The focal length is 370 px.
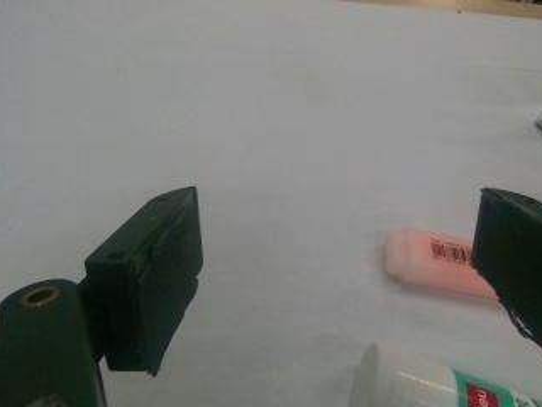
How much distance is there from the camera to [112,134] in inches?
7.76

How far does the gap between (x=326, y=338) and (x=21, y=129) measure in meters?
0.177

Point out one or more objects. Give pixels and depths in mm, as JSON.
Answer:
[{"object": "glue stick", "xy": [432, 387], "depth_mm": 110}, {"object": "highlighter", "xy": [437, 263], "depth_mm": 152}]

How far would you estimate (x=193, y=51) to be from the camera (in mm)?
256

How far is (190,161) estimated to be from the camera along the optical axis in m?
0.192

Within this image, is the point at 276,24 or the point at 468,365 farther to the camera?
the point at 276,24

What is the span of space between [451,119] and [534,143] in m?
0.062

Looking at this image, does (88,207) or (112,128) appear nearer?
(88,207)

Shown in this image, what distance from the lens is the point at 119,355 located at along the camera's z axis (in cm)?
6.9

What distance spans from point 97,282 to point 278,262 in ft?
0.331

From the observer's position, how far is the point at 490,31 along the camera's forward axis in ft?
1.169

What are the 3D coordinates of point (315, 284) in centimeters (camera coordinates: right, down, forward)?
(2.0, 3.4, 15.6)

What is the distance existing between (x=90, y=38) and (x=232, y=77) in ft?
0.317

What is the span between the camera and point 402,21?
34.0cm

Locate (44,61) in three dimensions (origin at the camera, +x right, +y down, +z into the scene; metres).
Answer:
(-0.133, -0.084, 0.228)

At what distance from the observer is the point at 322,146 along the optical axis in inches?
8.35

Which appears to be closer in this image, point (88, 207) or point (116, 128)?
point (88, 207)

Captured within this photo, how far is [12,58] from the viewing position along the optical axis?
226 millimetres
